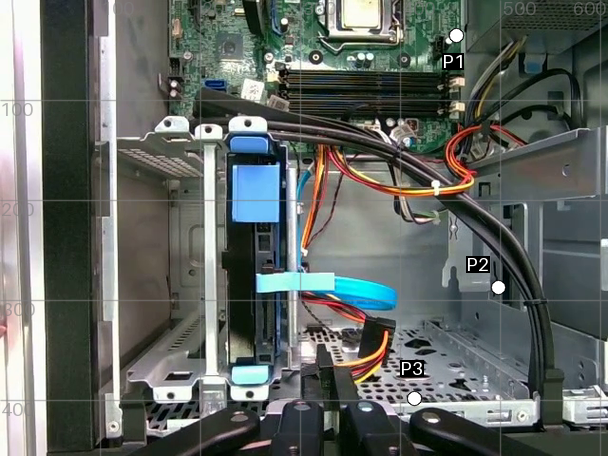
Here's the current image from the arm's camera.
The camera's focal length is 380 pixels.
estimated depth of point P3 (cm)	19
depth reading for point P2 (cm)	31
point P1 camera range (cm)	32
